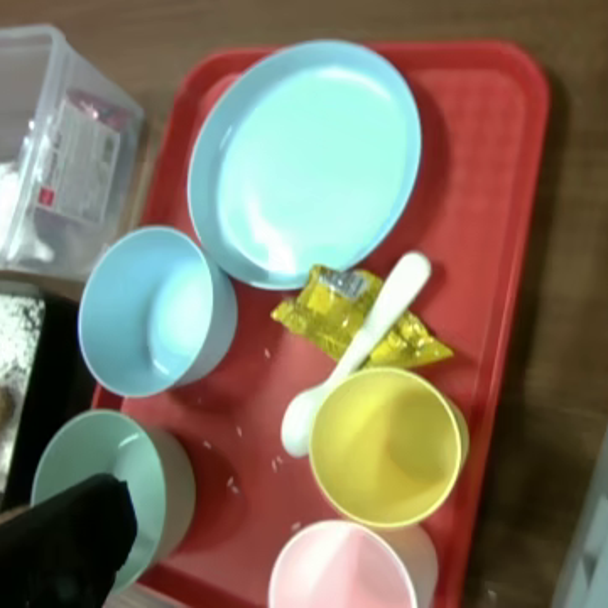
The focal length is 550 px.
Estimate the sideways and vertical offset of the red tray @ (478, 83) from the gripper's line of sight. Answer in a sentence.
I'd say 6 centimetres to the right and 5 centimetres up.
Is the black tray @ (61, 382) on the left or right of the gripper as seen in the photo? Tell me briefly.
Confirmed: left.
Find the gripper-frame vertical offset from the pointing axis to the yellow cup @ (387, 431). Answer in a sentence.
The gripper's vertical error to the yellow cup @ (387, 431), expressed in its own frame, is 14 centimetres down.
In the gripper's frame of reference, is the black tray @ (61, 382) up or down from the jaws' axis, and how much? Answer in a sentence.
In the end effector's frame, the vertical correction needed to align with the black tray @ (61, 382) is 17 centimetres down.
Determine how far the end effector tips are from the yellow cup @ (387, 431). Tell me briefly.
25 centimetres.
